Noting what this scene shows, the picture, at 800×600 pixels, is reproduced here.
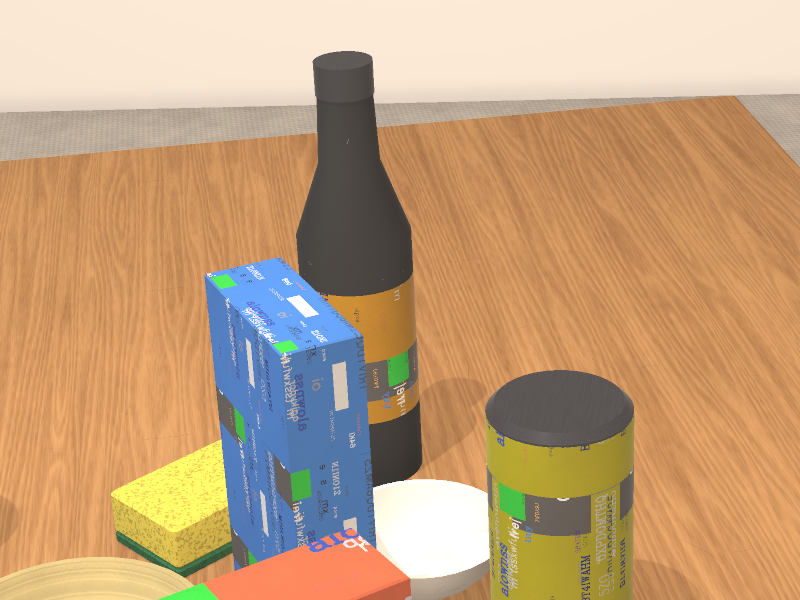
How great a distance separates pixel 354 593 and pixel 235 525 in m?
0.241

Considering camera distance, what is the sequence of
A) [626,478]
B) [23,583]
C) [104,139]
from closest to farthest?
[626,478] → [23,583] → [104,139]

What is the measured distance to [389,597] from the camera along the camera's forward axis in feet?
2.093

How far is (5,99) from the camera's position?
346.1 cm

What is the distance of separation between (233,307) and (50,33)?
2718mm

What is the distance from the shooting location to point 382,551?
925 millimetres

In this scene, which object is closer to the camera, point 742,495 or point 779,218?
point 742,495

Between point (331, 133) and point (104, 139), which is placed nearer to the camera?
point (331, 133)

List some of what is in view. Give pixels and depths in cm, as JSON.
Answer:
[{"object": "bottle", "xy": [364, 257], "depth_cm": 93.2}]

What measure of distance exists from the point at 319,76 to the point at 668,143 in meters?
0.580

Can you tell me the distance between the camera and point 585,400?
81.5 centimetres

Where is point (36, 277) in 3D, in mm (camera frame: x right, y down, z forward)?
(-249, -15, 1263)

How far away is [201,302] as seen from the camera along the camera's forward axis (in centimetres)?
121.3

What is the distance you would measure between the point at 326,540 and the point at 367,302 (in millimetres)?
293

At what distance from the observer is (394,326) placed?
956mm

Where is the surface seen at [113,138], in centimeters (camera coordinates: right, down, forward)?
(-51.5, -29.0, 331.3)

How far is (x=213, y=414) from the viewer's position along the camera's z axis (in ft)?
3.524

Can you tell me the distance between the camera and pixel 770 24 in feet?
10.829
